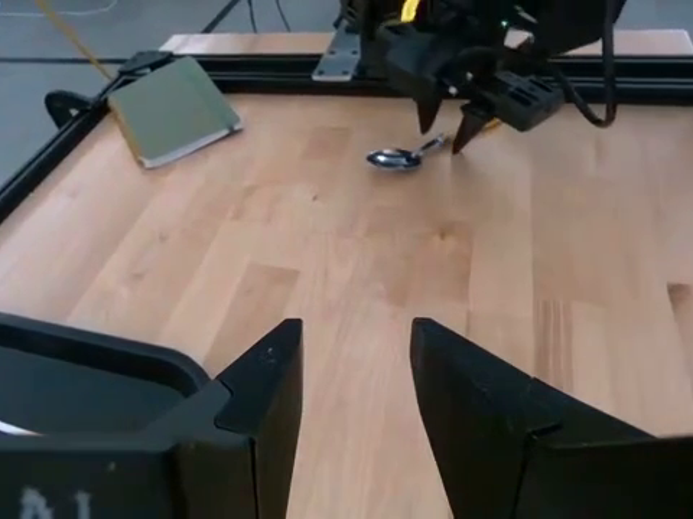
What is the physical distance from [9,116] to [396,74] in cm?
288.8

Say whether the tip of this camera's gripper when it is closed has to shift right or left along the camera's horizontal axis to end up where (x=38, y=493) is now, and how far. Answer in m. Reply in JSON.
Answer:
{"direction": "left", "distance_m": 0.026}

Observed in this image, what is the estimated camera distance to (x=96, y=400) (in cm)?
33.8

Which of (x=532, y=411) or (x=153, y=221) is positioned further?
(x=153, y=221)

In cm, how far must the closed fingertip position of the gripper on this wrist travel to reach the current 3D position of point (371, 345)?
24.9

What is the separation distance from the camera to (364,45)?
0.55m

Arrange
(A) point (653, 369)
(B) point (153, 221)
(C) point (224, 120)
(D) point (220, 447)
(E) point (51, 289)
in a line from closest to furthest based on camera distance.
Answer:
(D) point (220, 447), (A) point (653, 369), (E) point (51, 289), (B) point (153, 221), (C) point (224, 120)

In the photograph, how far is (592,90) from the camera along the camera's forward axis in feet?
1.74

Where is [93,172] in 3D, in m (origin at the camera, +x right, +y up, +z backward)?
(-0.302, 0.104, -0.534)

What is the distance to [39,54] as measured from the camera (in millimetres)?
2963

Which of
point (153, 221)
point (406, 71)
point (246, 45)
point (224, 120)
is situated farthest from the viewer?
point (246, 45)

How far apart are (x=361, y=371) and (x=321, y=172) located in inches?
9.33

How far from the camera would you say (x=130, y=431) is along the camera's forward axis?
0.32 m

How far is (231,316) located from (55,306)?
170 millimetres

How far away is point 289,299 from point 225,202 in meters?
0.15

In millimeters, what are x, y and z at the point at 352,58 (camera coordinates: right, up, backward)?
(7, 259, -602)

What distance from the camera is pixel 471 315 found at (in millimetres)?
365

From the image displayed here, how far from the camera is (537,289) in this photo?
37.6 centimetres

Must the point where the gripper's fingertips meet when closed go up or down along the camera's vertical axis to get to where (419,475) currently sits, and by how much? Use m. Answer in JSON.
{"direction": "down", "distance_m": 0.114}

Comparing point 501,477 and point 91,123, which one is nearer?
point 501,477

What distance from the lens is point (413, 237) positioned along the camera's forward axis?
42.3 centimetres

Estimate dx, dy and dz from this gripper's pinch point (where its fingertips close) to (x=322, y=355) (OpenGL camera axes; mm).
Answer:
(-21, -52, -242)

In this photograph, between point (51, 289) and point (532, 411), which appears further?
point (51, 289)

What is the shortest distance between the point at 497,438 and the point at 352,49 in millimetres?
631

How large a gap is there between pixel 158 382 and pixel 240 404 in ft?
1.03

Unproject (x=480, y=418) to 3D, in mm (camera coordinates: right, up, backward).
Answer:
(20, -24, -72)

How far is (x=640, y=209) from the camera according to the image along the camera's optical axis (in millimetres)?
423
